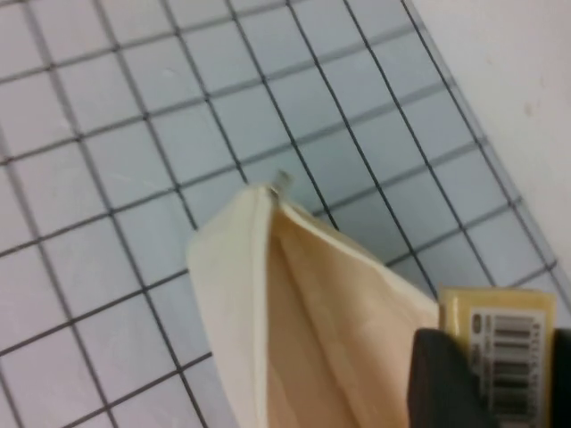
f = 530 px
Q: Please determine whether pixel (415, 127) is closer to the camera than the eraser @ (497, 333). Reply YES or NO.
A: NO
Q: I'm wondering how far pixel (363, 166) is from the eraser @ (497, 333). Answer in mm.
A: The distance is about 258 mm.
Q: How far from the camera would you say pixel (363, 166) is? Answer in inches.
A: Estimated at 14.0 in.
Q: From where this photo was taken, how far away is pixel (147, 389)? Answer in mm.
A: Pixel (147, 389) sits about 297 mm away.
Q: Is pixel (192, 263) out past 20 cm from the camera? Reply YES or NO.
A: YES
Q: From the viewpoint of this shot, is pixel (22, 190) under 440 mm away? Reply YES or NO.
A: YES
